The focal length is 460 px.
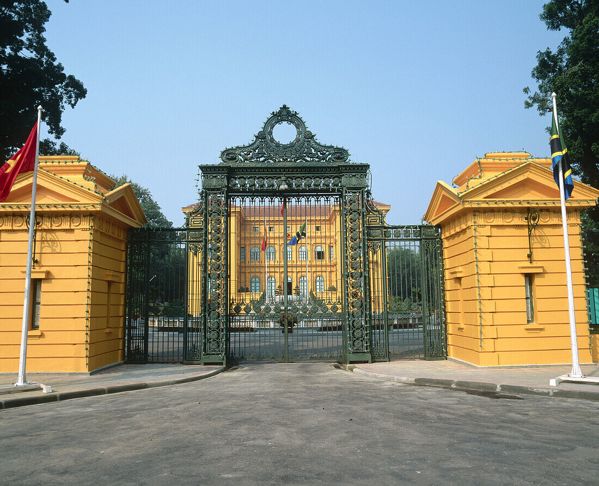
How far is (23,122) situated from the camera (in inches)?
899

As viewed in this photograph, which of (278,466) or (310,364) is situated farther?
(310,364)

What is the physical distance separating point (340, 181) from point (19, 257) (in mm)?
9266

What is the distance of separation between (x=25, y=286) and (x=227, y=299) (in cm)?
549

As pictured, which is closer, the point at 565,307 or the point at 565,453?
the point at 565,453

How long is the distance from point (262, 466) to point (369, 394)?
4924mm

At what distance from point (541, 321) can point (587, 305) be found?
1.39 metres

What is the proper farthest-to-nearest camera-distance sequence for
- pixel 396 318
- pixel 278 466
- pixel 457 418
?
pixel 396 318, pixel 457 418, pixel 278 466

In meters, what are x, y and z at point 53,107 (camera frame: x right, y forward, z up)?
(-13.55, 25.52, 7.42)

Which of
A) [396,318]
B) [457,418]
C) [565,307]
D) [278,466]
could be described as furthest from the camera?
[396,318]

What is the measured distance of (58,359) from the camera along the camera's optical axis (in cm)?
1187

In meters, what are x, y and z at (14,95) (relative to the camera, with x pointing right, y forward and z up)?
(-14.26, 23.22, 7.35)

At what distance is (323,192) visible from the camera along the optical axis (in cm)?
1485

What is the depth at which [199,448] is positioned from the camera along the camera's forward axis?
5578mm

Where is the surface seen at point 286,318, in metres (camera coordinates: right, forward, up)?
(-0.40, 13.96, -2.26)

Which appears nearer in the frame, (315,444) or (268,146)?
(315,444)

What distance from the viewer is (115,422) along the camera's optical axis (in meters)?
7.13

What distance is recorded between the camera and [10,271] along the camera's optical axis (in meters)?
12.1

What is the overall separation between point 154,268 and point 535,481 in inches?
491

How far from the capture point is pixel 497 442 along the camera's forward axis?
18.7 ft

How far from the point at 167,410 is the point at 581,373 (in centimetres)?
915

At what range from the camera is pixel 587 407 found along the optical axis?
25.8 feet

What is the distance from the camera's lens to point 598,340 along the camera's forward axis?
12.7 m
